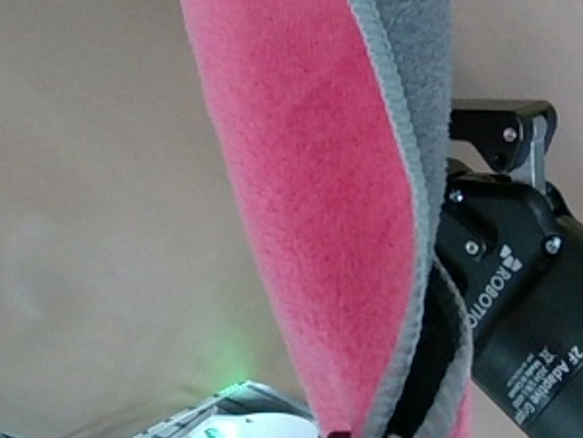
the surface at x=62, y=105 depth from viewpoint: 59.0 cm
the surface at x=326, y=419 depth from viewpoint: 17.4 cm
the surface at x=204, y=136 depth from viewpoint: 62.0 cm
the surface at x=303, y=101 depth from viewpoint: 20.3 cm
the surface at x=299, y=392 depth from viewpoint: 94.4 cm
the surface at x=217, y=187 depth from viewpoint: 66.4 cm
